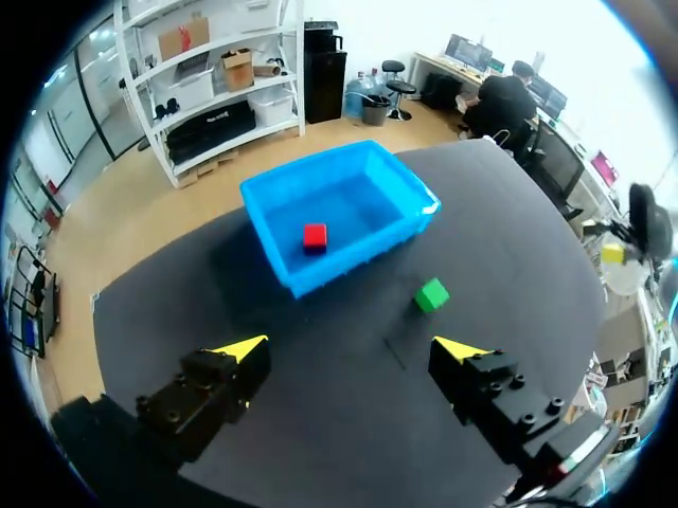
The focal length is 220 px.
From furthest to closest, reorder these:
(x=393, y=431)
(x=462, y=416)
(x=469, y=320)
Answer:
(x=469, y=320) → (x=393, y=431) → (x=462, y=416)

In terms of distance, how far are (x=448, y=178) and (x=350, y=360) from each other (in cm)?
39.8

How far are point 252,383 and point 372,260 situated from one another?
247mm

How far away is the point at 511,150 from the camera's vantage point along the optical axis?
1252 mm

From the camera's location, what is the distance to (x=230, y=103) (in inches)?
51.09

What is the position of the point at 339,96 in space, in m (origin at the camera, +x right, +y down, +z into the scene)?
(-0.085, -1.423, 1.579)

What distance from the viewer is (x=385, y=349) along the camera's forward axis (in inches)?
10.02

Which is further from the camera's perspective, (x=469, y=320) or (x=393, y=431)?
(x=469, y=320)

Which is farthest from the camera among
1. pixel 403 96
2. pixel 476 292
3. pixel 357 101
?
pixel 403 96

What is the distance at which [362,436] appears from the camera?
201 mm

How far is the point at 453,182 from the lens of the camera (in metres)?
0.414

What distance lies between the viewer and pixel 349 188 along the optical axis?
366 millimetres

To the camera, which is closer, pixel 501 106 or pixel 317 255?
pixel 317 255

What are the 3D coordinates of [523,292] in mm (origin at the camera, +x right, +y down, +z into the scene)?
(313, 60, 306)

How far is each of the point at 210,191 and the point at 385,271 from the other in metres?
1.468

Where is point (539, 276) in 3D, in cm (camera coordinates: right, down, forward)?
(38.4, 3.6, 32.7)

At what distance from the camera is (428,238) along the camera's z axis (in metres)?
0.337

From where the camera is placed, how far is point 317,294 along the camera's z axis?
28.1cm

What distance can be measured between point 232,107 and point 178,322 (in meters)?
1.777

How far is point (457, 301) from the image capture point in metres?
0.291

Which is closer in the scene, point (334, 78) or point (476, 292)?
point (476, 292)

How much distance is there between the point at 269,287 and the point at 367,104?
194.6 centimetres

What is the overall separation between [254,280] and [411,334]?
0.218 metres
